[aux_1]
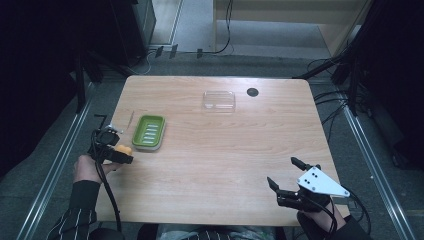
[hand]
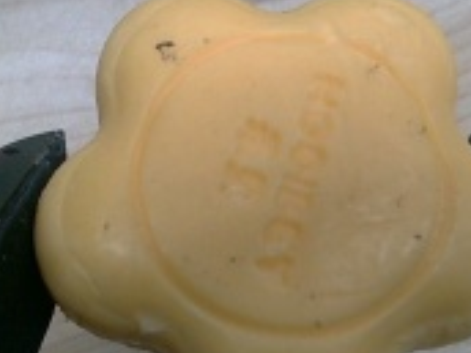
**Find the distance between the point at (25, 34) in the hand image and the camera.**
The point at (25, 34) in the hand image sits about 14.9 cm away.

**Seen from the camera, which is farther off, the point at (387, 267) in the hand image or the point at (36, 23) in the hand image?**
Farther: the point at (36, 23) in the hand image

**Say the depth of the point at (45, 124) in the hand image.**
It's 15.1 cm away.

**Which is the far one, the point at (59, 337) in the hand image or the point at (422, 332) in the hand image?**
The point at (59, 337) in the hand image sits farther back.

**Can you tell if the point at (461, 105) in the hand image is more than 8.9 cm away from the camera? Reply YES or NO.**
YES.

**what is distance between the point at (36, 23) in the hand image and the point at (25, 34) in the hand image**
My estimate is 0.4 cm.

